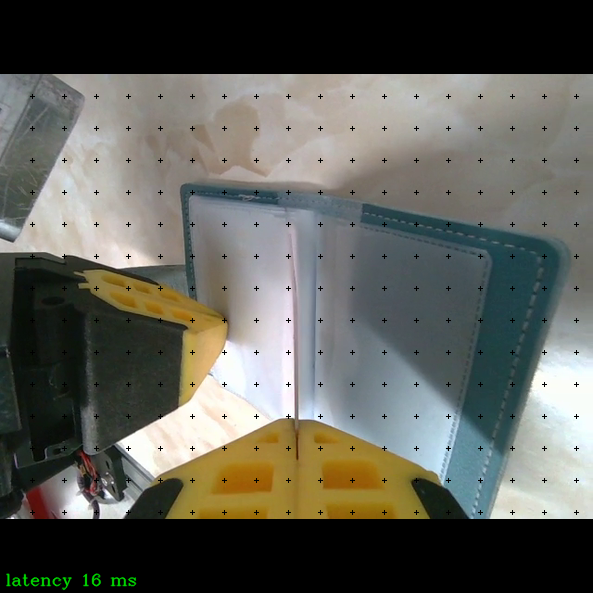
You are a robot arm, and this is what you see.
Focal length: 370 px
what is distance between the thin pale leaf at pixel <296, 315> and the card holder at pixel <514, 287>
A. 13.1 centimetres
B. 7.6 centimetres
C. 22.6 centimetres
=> B
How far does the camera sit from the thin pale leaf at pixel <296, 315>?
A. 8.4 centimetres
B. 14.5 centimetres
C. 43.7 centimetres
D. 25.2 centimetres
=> B
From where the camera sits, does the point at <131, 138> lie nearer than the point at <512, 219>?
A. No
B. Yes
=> A
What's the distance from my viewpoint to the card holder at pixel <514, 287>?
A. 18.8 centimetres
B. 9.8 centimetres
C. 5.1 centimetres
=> B
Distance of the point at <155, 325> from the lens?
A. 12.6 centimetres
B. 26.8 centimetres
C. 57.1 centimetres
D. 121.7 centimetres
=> A
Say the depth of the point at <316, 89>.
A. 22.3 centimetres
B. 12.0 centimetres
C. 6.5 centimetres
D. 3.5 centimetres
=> B
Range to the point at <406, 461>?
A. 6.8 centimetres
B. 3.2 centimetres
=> A
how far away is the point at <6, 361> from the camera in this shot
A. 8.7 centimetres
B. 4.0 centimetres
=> A
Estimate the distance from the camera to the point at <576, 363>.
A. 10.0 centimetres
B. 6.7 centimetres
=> A
